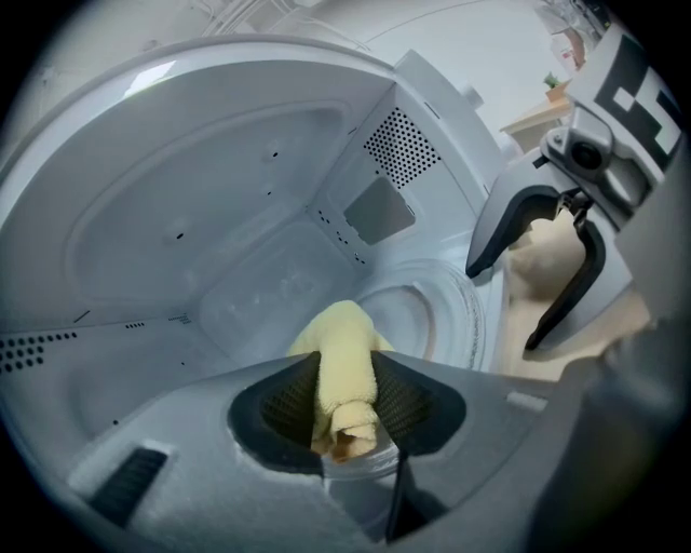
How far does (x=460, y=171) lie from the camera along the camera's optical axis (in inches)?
4.60

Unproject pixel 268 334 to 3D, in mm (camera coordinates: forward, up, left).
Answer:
(252, -104, 131)

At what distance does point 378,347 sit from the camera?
0.11 m

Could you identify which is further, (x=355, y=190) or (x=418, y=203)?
(x=355, y=190)

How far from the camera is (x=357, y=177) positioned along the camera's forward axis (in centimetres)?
19.2

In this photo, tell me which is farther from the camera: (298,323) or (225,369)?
(298,323)

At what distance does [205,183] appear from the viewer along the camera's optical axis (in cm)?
9.8

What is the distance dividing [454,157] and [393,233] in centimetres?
12.3

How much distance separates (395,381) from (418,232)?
0.18 metres

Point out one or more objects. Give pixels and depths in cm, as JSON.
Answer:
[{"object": "plate", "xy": [445, 314], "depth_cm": 12.0}, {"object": "microwave", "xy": [216, 216], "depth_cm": 14.1}]

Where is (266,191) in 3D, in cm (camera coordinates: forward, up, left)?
(17.7, 10.1, 9.7)

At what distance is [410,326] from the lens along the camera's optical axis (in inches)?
5.62

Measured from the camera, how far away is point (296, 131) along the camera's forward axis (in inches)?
4.51

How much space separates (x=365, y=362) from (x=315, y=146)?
0.661 ft

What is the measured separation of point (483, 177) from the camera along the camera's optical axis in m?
0.13

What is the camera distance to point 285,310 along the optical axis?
278 mm

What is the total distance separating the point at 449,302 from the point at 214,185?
22.7 centimetres

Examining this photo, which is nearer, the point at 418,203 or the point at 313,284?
the point at 418,203
